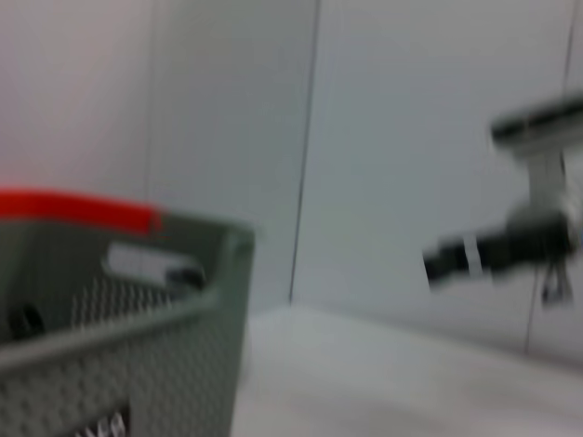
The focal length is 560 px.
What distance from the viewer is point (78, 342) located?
0.258 metres

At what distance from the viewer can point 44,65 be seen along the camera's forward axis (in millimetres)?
524

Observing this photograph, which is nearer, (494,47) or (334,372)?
(334,372)

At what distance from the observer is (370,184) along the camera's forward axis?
0.959 meters

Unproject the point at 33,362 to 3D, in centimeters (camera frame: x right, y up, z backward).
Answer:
(-11.2, -6.2, -24.6)

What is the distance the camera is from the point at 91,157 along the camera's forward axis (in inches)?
23.10

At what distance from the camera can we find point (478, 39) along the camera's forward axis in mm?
875

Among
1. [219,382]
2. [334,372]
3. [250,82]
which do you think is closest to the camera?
[219,382]

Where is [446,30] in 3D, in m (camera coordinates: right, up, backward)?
(0.241, 0.293, -0.892)

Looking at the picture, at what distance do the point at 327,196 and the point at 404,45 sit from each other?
10.89 inches

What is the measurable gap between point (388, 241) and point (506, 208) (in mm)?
190

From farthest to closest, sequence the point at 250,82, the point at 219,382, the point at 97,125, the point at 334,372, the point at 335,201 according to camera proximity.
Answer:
the point at 335,201
the point at 250,82
the point at 334,372
the point at 97,125
the point at 219,382

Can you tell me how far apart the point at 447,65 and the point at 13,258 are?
684mm

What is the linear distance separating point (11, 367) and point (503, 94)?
80.7cm

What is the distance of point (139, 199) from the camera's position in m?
0.655

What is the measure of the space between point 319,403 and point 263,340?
19.7cm

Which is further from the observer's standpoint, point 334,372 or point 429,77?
point 429,77

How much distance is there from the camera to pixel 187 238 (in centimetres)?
47.3

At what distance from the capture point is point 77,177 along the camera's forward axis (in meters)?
0.575

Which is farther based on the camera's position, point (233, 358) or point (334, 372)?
point (334, 372)

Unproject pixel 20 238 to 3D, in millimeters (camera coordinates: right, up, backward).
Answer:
(-242, -18, -509)

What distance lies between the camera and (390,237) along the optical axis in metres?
0.953

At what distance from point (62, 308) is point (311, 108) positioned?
59.4cm
